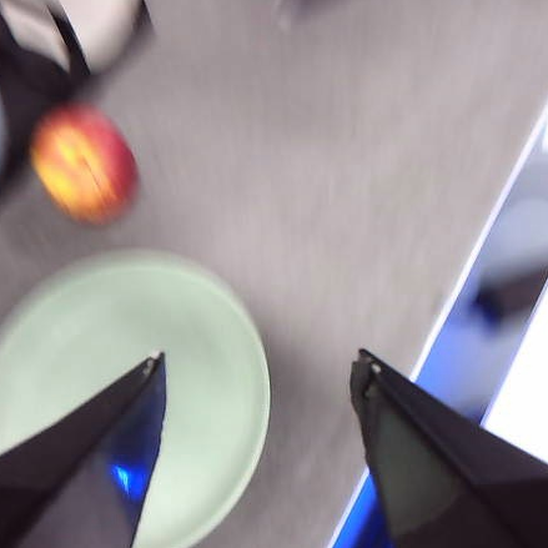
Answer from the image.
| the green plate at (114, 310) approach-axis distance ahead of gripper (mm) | 276 |
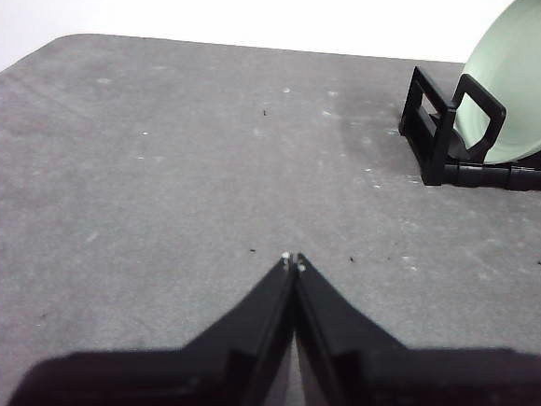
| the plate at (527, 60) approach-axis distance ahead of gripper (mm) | 341 |
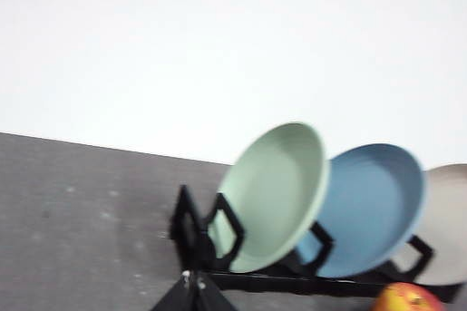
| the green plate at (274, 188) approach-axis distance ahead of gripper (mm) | 386 |
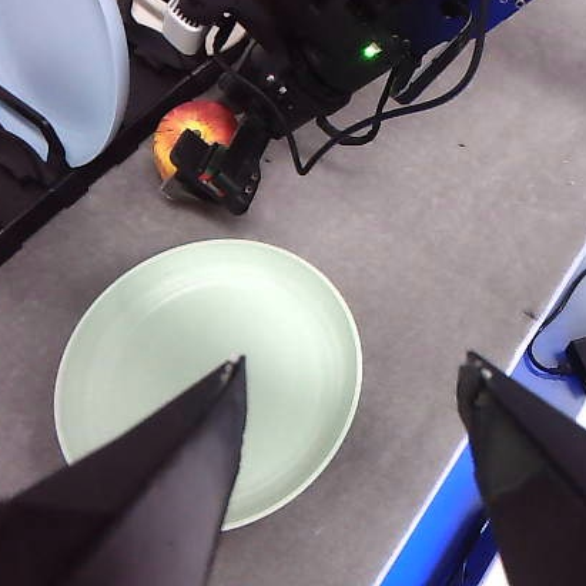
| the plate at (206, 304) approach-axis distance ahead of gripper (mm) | 317 |
